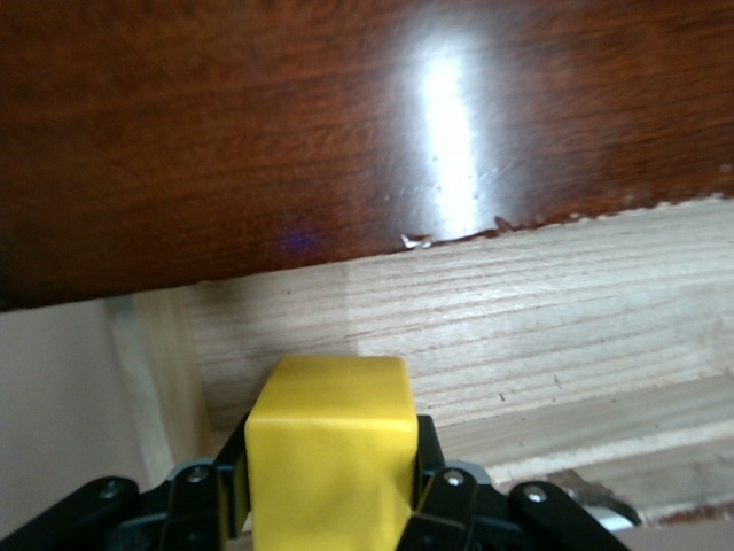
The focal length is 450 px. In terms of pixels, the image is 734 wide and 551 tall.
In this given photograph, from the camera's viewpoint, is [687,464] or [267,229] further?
[687,464]

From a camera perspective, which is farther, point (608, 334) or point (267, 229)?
point (608, 334)

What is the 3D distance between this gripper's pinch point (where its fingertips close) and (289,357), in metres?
0.04

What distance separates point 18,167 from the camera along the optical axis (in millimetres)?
119

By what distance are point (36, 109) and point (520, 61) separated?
0.14m

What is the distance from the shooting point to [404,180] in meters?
0.13

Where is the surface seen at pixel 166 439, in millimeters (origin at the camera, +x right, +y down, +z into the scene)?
(-78, 62, 169)

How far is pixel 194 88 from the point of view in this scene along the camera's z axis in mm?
121

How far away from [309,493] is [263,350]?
0.290 ft

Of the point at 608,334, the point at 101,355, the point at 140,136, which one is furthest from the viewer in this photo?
the point at 608,334

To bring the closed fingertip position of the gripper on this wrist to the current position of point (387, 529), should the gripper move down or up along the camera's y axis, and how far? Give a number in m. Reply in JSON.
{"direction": "down", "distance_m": 0.019}

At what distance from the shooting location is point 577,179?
137 mm

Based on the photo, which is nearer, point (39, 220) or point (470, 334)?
point (39, 220)

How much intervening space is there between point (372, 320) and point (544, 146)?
114 millimetres

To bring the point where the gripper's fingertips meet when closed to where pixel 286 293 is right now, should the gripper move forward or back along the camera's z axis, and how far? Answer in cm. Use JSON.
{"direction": "forward", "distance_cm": 4.4}

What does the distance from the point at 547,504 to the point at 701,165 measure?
0.383 feet

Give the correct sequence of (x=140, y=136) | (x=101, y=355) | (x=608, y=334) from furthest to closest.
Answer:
(x=608, y=334)
(x=101, y=355)
(x=140, y=136)

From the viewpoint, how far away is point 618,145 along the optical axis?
13.7cm

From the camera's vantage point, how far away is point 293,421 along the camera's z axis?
0.13 m

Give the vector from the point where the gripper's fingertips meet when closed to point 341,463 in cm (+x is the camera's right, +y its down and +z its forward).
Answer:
(0.2, -0.4, -3.1)

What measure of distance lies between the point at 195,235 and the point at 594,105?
12.5 centimetres

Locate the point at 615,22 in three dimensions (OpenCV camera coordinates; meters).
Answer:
(0.073, -0.075, 0.130)

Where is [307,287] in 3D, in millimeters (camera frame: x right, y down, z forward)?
(-29, 5, 209)

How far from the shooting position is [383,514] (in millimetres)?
137

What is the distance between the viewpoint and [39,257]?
4.86 inches

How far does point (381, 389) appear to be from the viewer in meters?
0.15

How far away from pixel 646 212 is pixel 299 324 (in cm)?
18.5
